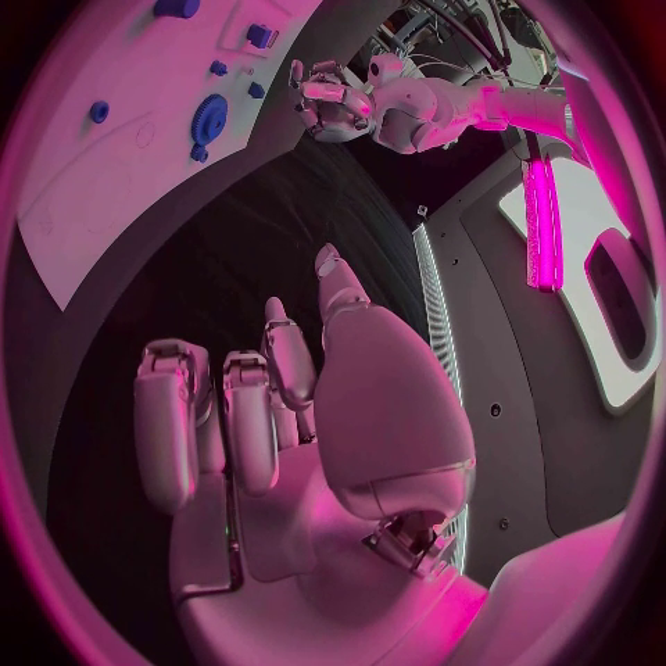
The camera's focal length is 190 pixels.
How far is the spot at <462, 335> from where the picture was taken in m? About 1.37 m.
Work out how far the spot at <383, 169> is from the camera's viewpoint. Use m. About 2.17 m.
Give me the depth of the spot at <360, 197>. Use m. About 1.63 m.
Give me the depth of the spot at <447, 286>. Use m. About 1.69 m.
